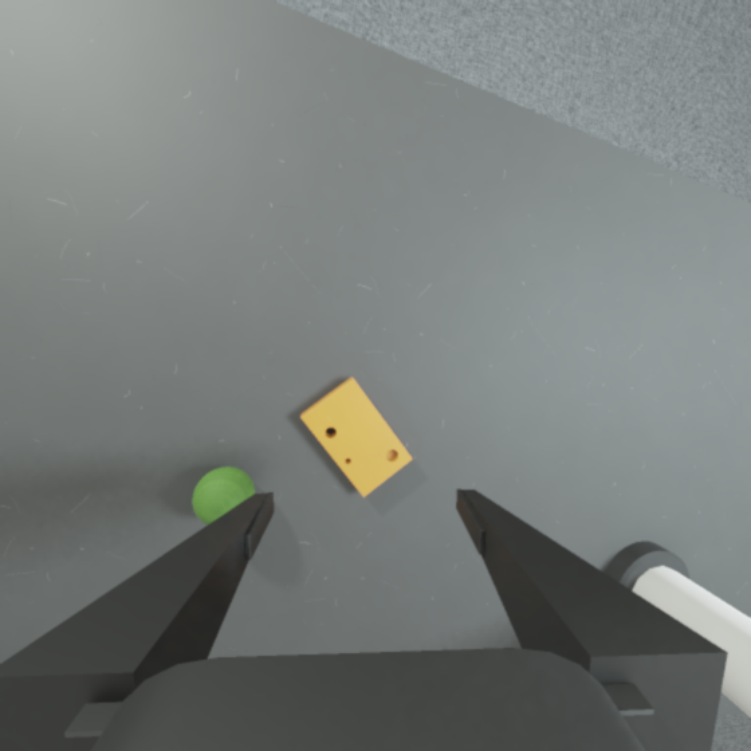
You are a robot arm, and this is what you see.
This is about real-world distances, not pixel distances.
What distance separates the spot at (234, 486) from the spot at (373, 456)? Approx. 11 cm.
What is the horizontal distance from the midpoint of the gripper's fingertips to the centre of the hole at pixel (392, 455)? Approx. 4 cm.
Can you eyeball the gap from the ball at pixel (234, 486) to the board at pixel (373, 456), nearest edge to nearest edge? Approx. 6 cm.
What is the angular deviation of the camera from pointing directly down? Approx. 11 deg.
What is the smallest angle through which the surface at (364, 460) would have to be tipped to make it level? Approx. 0 deg.
